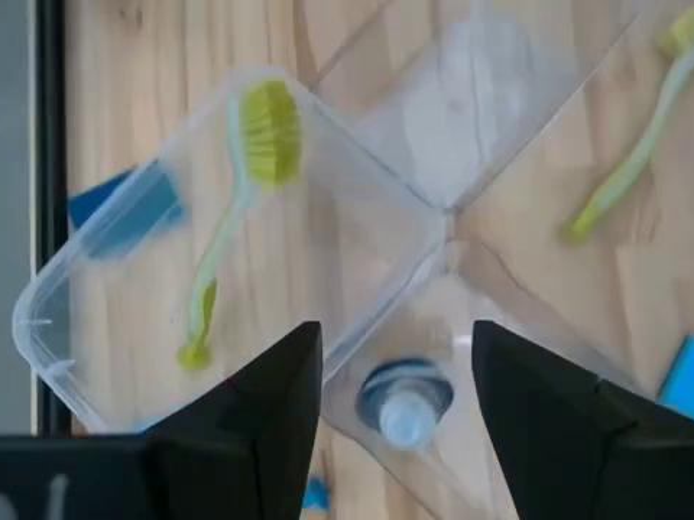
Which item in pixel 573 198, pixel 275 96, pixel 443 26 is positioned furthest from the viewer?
pixel 443 26

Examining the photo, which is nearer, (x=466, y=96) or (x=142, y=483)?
(x=142, y=483)

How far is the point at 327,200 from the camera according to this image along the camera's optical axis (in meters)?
0.453

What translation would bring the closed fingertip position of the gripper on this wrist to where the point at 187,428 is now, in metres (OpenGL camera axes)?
(-0.034, -0.002, 0.048)

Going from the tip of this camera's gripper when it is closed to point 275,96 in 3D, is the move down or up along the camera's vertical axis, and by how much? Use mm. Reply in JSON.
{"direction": "up", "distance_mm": 125}

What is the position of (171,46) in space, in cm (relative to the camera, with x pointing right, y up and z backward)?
(-18.3, 22.2, -49.0)

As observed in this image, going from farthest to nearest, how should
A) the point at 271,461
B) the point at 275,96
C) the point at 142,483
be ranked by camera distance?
the point at 275,96
the point at 271,461
the point at 142,483

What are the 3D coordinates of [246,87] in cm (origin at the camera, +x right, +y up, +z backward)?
(-6.6, 11.4, -31.0)

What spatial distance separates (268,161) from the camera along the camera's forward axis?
0.308 meters

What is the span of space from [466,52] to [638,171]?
0.196m

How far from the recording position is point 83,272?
0.468 metres

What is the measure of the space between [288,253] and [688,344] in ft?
1.198

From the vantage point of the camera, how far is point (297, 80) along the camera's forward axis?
471 millimetres

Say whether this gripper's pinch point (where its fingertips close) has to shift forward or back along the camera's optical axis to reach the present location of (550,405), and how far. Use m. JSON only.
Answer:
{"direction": "back", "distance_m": 0.039}

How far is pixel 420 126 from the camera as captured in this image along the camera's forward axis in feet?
1.485

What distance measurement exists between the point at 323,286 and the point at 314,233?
52 mm

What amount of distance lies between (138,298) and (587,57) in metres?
0.494

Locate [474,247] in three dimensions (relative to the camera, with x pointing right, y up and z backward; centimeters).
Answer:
(11.9, 1.1, -43.3)

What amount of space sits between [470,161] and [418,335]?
0.173m

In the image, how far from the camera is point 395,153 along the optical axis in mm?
451

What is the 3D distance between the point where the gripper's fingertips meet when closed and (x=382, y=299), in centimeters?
32.7

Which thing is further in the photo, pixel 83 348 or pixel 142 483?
pixel 83 348

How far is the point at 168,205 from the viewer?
1.531ft

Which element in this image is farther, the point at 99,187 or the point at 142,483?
the point at 99,187

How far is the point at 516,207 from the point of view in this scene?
43.4cm

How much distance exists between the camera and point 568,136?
437mm

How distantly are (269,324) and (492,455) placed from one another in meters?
0.233
